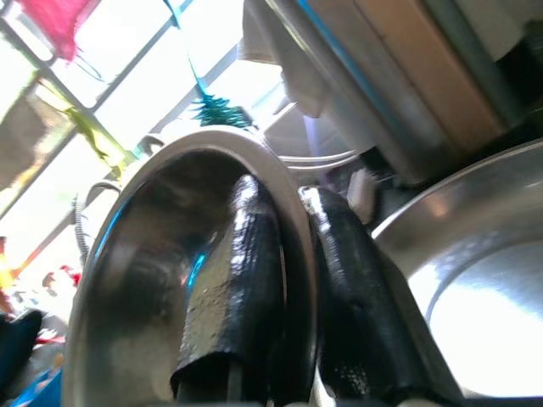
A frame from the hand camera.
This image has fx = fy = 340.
Prompt: Point x=393, y=65 or point x=26, y=125: which one is farther away from the camera?
A: point x=393, y=65 B: point x=26, y=125
Response: B

Prompt: Depth reading at point x=118, y=293?
A: 15.1 cm B: 8.4 cm
Response: A

Prompt: camera to point x=458, y=335 distance pls
A: 15.6 cm B: 29.3 cm C: 8.3 cm D: 55.2 cm
Response: A

Prompt: From the viewpoint of this shot, is point x=138, y=354 under 30 cm away?
A: No B: Yes
Response: B

